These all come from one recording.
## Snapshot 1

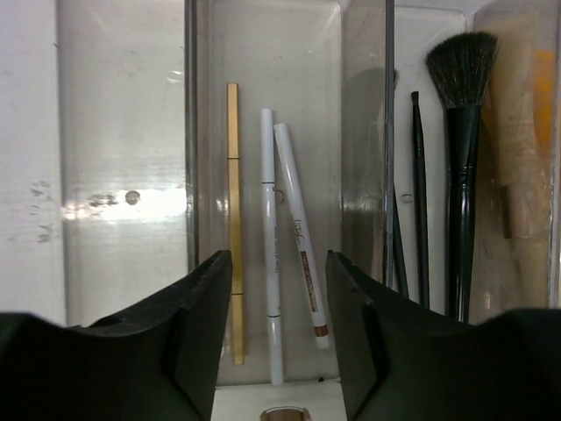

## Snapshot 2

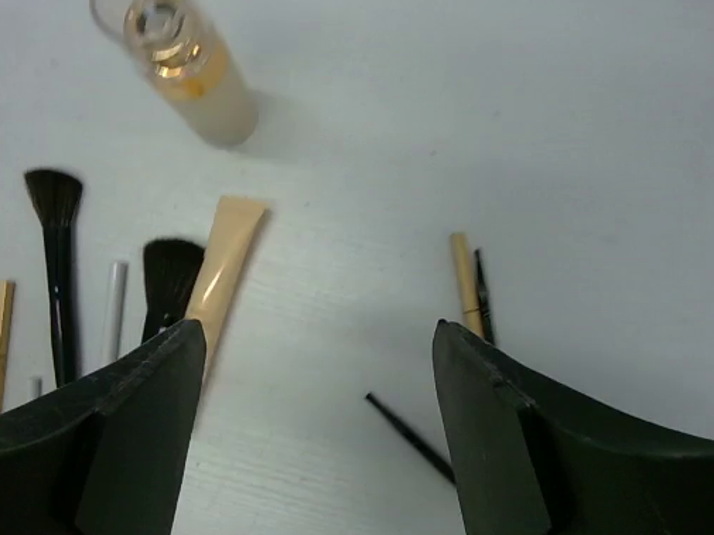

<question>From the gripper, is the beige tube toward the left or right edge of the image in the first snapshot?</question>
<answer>right</answer>
